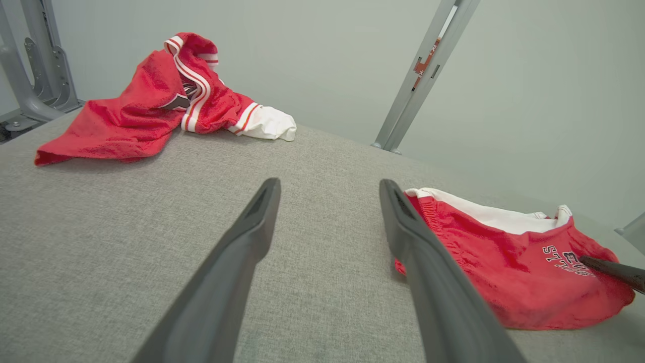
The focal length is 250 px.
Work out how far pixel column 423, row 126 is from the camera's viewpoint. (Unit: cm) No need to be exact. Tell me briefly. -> Looking through the camera, pixel column 423, row 126 is about 72 cm away.
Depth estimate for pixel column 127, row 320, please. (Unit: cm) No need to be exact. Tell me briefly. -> In this image, the depth of pixel column 127, row 320 is roughly 15 cm.
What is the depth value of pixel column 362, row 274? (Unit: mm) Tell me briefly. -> Looking through the camera, pixel column 362, row 274 is about 221 mm away.
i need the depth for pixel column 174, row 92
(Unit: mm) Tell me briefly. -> In camera coordinates, pixel column 174, row 92 has a depth of 285 mm.
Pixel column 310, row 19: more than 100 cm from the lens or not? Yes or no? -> no
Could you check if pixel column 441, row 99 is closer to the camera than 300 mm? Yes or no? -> no
